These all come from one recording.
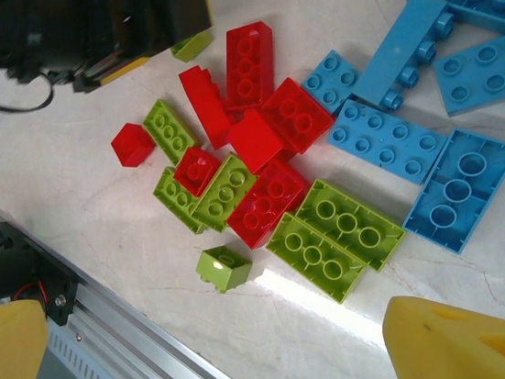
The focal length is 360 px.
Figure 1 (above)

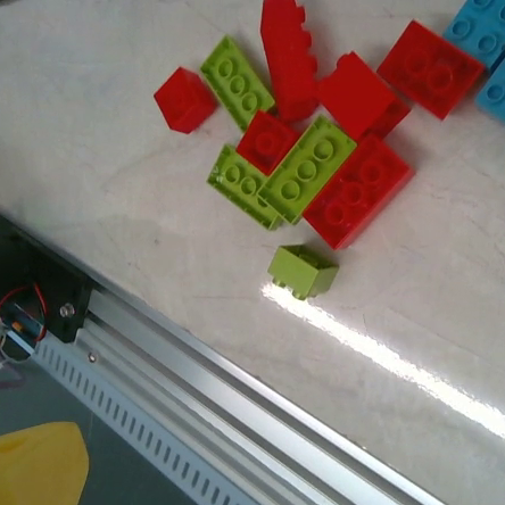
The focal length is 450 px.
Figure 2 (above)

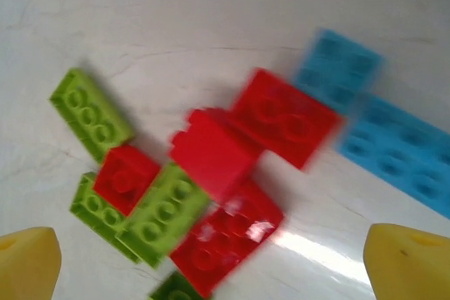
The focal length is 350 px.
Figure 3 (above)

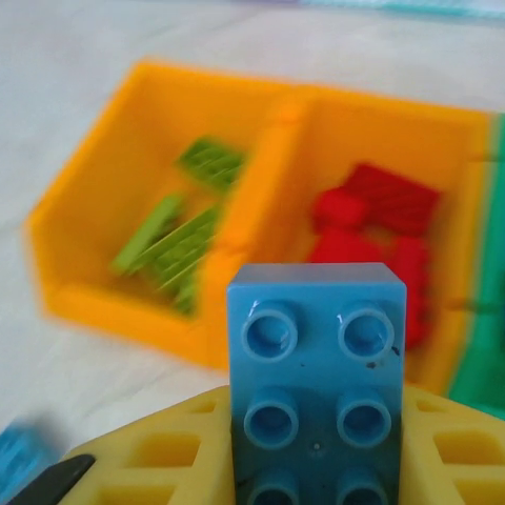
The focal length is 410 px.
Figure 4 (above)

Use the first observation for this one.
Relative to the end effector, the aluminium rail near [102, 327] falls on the left.
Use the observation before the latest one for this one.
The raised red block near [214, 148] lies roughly 3.3 inches from the fingertips.
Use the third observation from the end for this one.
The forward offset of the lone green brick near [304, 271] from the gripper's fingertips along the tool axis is 6.9 inches.
